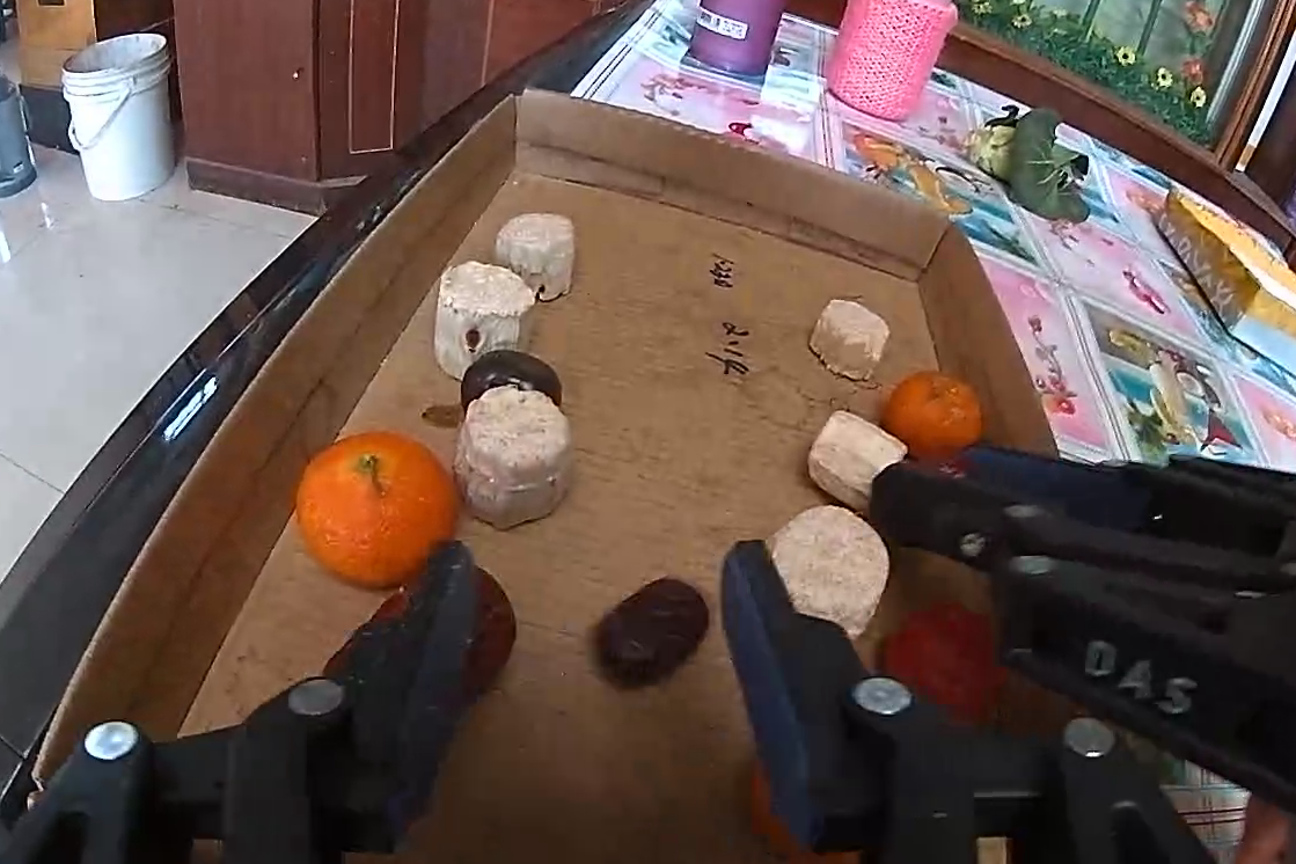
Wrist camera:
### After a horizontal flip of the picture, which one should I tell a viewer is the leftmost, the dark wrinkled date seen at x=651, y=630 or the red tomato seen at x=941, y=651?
the red tomato

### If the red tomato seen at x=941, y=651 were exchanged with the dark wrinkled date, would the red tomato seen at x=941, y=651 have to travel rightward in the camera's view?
no

